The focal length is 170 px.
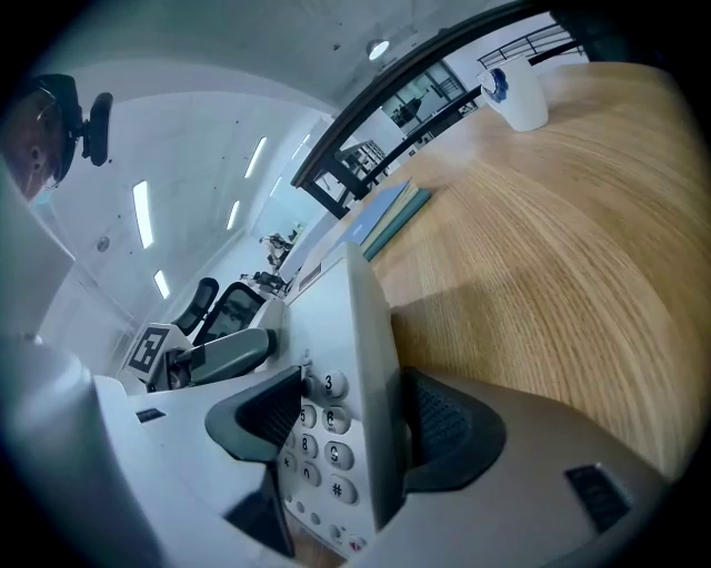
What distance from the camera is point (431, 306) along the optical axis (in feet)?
0.390

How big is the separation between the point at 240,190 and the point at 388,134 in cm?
508.0

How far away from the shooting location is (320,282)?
0.116m

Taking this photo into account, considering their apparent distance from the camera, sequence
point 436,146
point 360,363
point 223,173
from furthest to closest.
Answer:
point 223,173, point 436,146, point 360,363

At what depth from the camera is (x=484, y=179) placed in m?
0.137

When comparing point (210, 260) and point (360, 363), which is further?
point (210, 260)

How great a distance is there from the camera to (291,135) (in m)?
3.389

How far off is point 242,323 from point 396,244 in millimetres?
980

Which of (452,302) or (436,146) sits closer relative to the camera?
(452,302)

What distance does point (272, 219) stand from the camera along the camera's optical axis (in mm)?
4763

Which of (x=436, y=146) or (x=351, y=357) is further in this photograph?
(x=436, y=146)

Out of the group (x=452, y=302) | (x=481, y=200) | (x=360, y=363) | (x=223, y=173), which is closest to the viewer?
(x=360, y=363)

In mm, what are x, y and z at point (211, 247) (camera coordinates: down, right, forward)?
(-1157, -4442, 4285)

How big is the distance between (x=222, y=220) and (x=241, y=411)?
6344 millimetres

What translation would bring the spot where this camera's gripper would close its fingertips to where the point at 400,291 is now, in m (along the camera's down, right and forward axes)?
(-0.047, 0.052, 0.049)

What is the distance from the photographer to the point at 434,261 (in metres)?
0.141

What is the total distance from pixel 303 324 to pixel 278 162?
541.3cm

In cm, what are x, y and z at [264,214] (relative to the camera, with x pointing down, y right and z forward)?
(-219.6, -276.2, 467.3)

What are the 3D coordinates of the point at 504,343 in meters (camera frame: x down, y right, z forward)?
(0.031, 0.079, 0.067)

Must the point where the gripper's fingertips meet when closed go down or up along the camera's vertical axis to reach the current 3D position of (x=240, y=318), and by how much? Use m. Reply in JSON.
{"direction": "down", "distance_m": 0.144}

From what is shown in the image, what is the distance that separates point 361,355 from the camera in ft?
0.253

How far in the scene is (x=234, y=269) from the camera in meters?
4.540

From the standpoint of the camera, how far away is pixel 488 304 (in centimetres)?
8.6

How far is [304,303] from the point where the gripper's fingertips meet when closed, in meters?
0.050

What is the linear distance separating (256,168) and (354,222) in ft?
17.836

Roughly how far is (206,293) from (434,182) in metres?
1.087

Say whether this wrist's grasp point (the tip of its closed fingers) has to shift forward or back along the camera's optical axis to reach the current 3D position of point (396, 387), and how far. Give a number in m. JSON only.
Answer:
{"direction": "back", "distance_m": 0.027}
